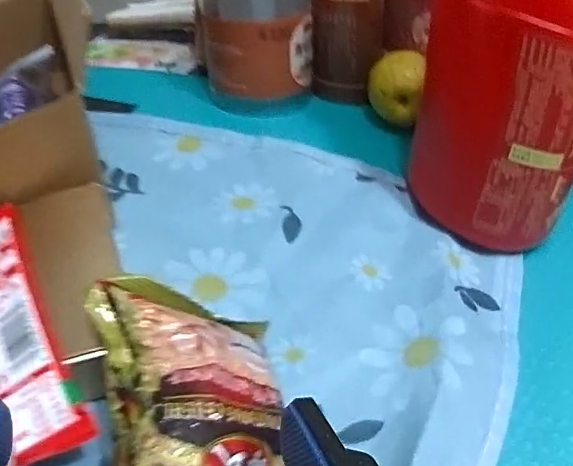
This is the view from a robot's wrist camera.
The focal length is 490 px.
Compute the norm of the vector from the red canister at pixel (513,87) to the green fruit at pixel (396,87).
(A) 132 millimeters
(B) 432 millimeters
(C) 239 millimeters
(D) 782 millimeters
A
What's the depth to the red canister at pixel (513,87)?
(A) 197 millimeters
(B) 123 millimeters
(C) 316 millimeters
A
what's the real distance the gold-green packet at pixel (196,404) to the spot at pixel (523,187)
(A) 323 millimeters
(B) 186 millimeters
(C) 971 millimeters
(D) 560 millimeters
B
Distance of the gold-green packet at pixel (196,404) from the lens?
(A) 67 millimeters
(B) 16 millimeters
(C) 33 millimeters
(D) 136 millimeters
D
